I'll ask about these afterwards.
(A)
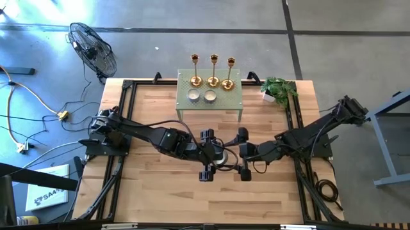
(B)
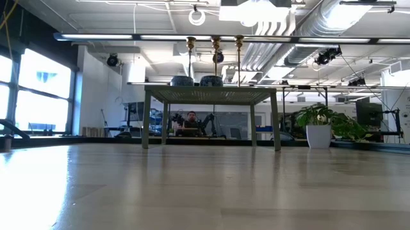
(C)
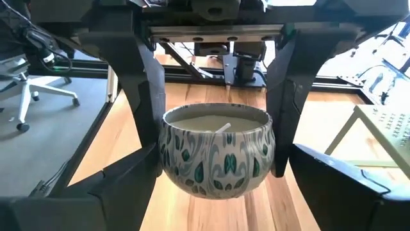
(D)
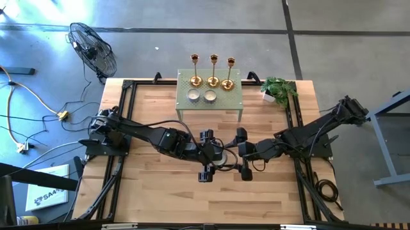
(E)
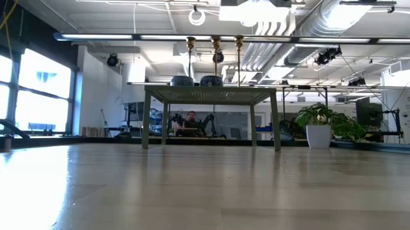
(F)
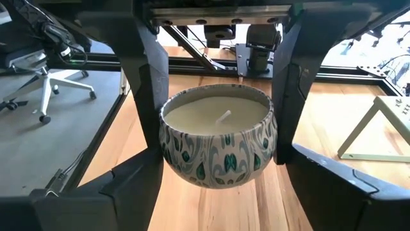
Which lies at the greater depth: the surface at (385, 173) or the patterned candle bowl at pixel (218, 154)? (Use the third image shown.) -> the surface at (385, 173)
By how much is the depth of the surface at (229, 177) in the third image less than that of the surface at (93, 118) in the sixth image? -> 161.8 centimeters
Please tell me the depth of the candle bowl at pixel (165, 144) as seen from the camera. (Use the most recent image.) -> 10.0 centimeters
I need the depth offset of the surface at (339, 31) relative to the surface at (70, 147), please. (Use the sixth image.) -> -138.4 centimeters
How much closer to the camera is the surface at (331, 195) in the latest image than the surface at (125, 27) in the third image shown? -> 2.2 centimeters
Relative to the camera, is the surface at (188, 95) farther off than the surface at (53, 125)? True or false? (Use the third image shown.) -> false
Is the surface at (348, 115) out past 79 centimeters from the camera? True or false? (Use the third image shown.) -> false
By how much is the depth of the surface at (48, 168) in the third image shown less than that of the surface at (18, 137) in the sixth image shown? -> 26.1 centimeters
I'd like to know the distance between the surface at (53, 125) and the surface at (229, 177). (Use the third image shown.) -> 184.5 centimeters
